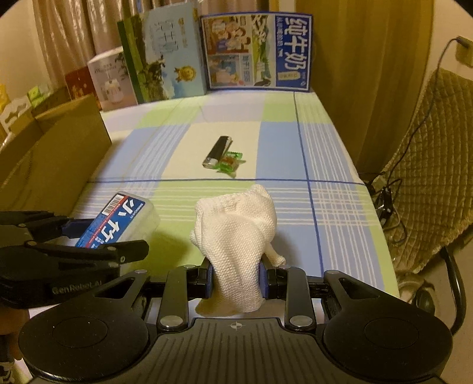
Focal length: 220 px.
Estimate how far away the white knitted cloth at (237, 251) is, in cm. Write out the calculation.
Actual size ≈ 7.7 cm
Edges: (231, 193), (245, 312)
Apparent size = sqrt((245 - 231)^2 + (312 - 193)^2) = 120 px
Depth = focal length * actual size / apparent size = 220 * 7.7 / 120 = 14.1 cm
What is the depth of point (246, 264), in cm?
12.1
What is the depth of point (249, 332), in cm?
5.4
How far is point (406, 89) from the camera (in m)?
0.539
